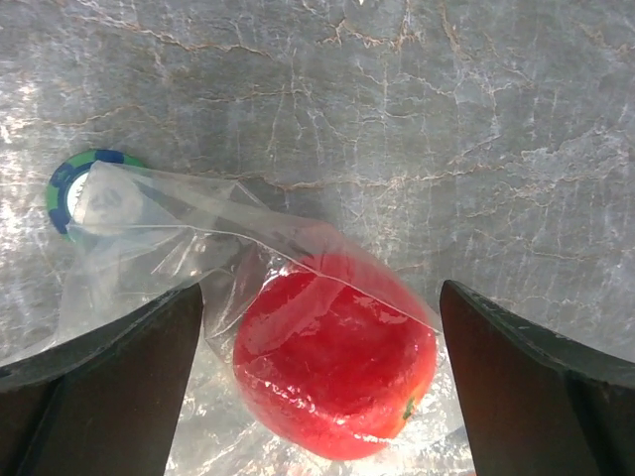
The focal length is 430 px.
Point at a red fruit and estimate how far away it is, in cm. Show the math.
Location: (335, 356)
Edge pixels: (280, 436), (388, 272)
Size in the image = √((388 - 280)² + (436 - 272)²) = 196 px
Real size ≈ 7.6 cm
Distance = focal length × real size / size in the image = 430 × 7.6 / 196 = 16.7 cm
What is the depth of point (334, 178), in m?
0.202
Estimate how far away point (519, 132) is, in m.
0.240
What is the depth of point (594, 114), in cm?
25.9
